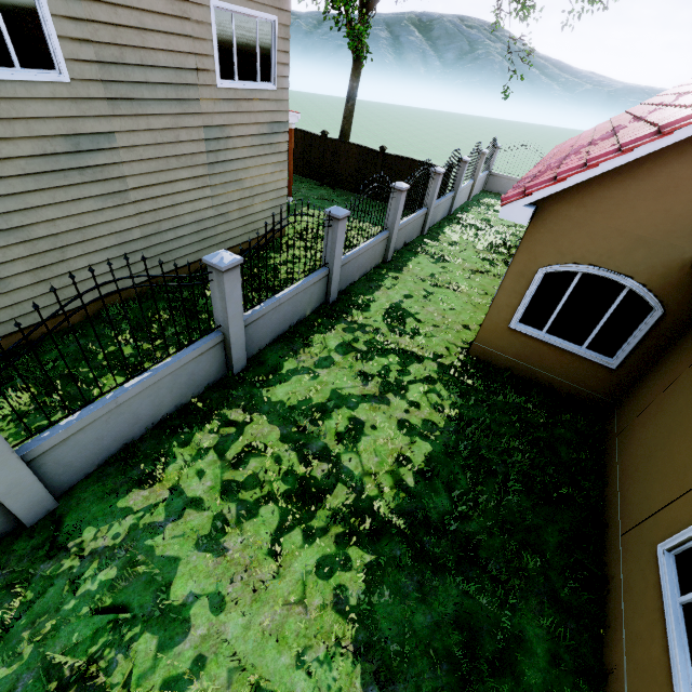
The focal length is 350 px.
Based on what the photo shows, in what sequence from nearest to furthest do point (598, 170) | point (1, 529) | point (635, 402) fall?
point (1, 529) < point (598, 170) < point (635, 402)

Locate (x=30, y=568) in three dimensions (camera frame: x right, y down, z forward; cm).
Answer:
(-362, 255, 397)

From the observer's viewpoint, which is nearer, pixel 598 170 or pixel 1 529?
pixel 1 529

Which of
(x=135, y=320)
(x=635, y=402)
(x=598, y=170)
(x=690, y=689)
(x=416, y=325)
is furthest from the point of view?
(x=416, y=325)

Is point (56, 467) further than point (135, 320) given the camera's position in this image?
No

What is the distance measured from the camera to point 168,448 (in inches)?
208

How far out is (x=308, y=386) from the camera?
21.9 ft

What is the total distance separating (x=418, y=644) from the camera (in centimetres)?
382

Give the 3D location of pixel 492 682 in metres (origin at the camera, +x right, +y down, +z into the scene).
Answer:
(1.57, 3.61, 3.71)

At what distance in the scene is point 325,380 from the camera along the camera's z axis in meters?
6.86

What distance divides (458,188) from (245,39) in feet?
34.2

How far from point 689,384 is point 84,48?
34.2 feet

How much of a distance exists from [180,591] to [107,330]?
5254 millimetres

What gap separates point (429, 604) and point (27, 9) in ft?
31.5

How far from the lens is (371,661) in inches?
146

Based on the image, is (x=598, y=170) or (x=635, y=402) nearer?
(x=598, y=170)

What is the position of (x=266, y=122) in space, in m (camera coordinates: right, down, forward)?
(-2.11, -5.93, 9.19)

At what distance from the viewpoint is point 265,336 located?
23.7 feet

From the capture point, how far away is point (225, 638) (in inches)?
146

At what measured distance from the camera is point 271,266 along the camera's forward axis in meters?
10.1

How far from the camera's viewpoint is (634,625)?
3793 mm

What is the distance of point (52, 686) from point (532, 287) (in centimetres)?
837

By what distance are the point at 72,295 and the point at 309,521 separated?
6376 mm
